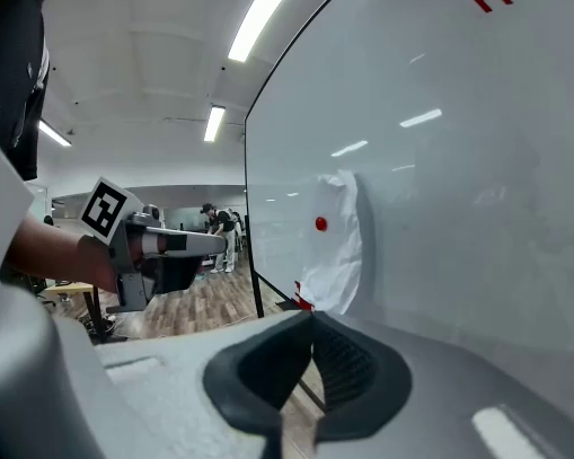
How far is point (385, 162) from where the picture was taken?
0.218 meters
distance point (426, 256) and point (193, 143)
4.779 meters
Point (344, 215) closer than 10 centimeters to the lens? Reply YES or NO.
NO
